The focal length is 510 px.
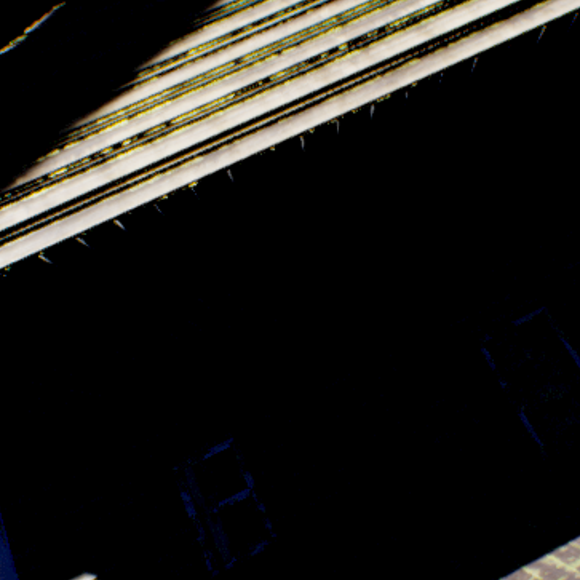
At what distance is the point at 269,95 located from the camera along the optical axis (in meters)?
3.34

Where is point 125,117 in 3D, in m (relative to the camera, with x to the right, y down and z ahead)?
(-1.06, -1.12, 3.42)

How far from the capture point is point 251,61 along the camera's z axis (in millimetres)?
3436

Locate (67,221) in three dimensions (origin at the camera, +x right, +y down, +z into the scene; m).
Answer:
(-1.35, -0.42, 3.25)

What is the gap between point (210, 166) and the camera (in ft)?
10.6

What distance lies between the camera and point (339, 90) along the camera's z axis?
3.29m

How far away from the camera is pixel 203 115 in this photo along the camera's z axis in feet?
11.0

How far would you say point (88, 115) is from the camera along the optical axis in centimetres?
346

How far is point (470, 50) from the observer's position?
326 centimetres

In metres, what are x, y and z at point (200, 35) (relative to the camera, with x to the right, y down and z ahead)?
(-0.59, -1.73, 3.54)

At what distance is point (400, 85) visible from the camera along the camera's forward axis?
10.7 feet

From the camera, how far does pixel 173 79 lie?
3.47 m
